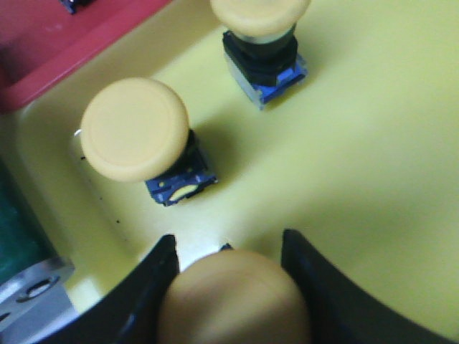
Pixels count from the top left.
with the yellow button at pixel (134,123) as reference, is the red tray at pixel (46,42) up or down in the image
Up.
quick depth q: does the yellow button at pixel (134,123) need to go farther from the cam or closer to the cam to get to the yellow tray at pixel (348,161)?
Farther.
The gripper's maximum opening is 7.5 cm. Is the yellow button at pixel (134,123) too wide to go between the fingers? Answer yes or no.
No.
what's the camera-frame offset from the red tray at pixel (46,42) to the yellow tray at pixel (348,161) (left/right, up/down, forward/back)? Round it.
Right by 18 cm; down by 8 cm; back by 4 cm.
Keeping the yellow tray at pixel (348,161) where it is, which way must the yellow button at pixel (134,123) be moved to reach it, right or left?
Right.
